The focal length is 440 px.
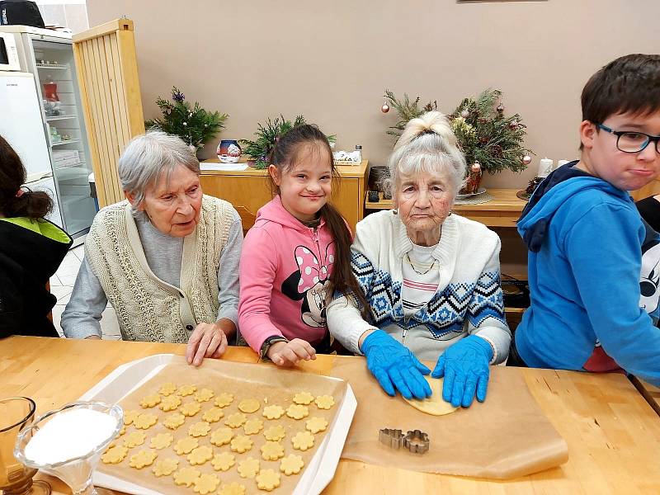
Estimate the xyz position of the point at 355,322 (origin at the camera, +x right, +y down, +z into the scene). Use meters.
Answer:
(0.07, 0.21, 1.22)

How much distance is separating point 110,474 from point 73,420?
0.46ft

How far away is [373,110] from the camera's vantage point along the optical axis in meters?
2.98

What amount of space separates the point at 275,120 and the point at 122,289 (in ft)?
6.50

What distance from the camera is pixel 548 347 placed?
1.08 metres

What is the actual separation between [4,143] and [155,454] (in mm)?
1027

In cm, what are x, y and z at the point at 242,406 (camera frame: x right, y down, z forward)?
(-18, 33, 92)

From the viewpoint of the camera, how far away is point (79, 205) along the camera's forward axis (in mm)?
4488

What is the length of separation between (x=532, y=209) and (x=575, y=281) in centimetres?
20

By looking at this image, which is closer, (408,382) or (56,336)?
(408,382)

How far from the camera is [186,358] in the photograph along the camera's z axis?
3.53 feet

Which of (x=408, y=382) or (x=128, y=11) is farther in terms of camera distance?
(x=128, y=11)

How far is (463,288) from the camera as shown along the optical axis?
128cm

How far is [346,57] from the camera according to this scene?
2.90 metres

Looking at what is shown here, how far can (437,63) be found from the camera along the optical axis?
2840 mm

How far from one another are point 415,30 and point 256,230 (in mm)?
2139

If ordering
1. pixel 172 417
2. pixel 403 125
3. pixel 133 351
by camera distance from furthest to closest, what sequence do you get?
1. pixel 403 125
2. pixel 133 351
3. pixel 172 417

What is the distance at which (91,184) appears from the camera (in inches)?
169

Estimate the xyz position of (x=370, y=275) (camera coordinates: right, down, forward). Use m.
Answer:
(0.12, 0.08, 1.33)

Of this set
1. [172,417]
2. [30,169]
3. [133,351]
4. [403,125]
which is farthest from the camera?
[30,169]

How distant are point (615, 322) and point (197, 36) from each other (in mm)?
2994

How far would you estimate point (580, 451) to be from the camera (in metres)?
0.81
